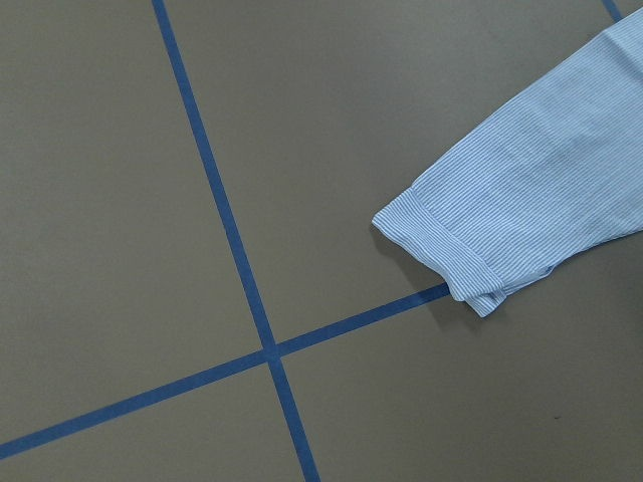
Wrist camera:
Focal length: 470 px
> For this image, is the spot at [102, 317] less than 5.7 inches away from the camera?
No.
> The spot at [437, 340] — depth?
14.0 inches.
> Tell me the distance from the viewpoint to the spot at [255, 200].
14.9 inches.
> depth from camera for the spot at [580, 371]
13.9 inches.
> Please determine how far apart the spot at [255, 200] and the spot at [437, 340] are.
7.1 inches.
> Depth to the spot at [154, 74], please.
15.8 inches.
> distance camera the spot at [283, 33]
16.4 inches.
